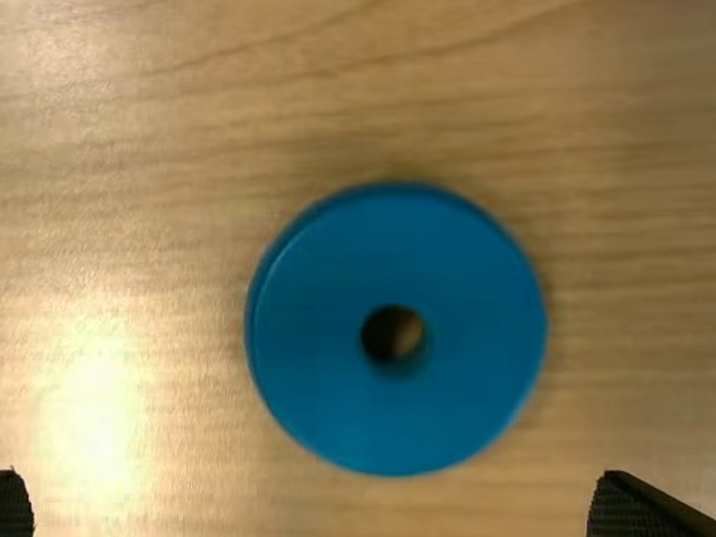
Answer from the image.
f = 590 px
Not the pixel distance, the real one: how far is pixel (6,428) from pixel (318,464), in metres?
0.084
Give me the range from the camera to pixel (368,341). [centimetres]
13.8
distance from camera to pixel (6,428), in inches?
5.7
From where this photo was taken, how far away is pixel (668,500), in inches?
3.2
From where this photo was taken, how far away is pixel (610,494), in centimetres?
9.0
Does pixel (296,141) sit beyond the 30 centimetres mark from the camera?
no
